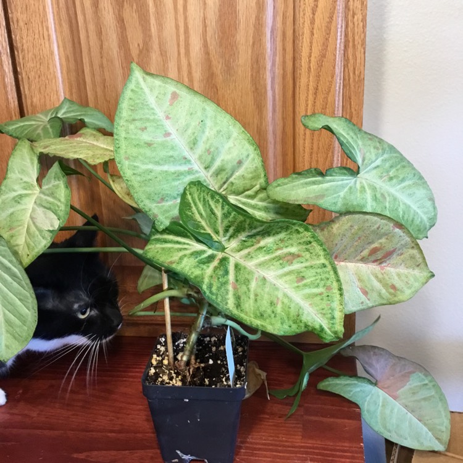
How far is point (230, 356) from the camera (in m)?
0.550
